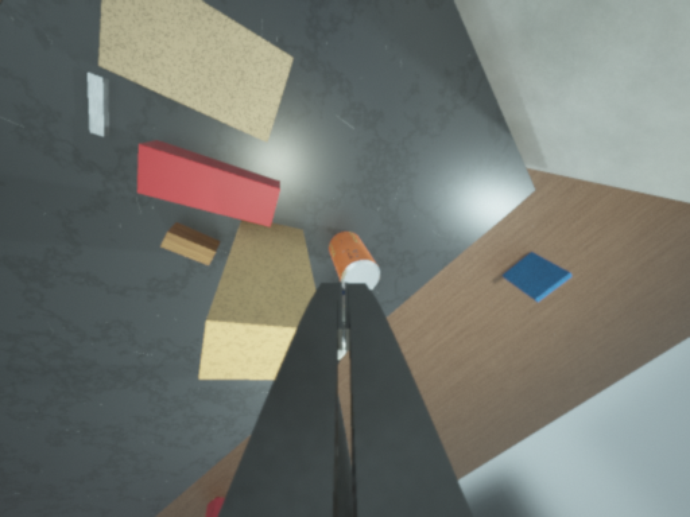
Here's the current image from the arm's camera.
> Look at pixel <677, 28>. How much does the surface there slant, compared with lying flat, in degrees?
90 deg.
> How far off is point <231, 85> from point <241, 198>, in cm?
14 cm.
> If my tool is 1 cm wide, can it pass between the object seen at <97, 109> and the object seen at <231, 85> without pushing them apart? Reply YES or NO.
YES.
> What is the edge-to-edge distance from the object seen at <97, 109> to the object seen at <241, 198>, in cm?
5 cm.
